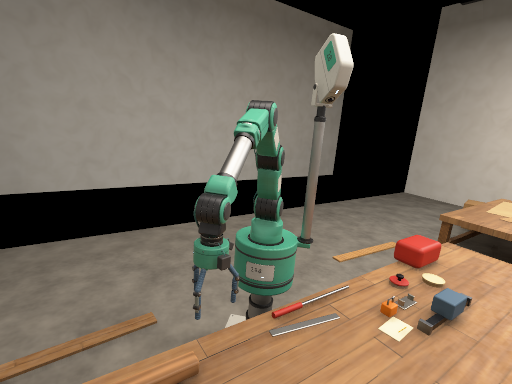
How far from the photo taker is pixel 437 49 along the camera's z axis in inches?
287.19

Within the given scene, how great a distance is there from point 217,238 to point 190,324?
6.249ft

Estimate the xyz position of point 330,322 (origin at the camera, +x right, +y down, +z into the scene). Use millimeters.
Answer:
(323, 565, 1229)

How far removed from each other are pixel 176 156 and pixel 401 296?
6312 mm

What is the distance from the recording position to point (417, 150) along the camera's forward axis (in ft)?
25.884

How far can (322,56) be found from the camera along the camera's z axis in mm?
1317

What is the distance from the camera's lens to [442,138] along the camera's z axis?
735.3cm

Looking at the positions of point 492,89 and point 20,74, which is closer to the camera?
point 20,74

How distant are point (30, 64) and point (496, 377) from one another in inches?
276.59

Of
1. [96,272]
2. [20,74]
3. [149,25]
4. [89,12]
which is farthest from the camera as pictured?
[149,25]

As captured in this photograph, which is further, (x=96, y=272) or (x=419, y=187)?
(x=419, y=187)

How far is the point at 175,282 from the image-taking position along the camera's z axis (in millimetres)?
2931

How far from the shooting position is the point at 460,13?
683.1 centimetres

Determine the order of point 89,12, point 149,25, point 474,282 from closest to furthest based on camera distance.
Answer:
point 474,282, point 89,12, point 149,25

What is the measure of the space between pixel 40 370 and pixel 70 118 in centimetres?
511.3

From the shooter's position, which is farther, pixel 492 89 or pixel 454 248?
pixel 492 89

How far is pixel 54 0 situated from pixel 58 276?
16.600 ft

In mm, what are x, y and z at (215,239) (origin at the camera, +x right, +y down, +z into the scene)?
(-110, 129, 773)

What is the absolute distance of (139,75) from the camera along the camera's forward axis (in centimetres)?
611.0

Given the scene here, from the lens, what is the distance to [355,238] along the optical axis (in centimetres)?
448.6

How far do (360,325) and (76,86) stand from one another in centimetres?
642.0

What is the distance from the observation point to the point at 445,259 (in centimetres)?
194.6

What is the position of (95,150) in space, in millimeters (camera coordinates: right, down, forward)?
(-3383, -875, 5984)
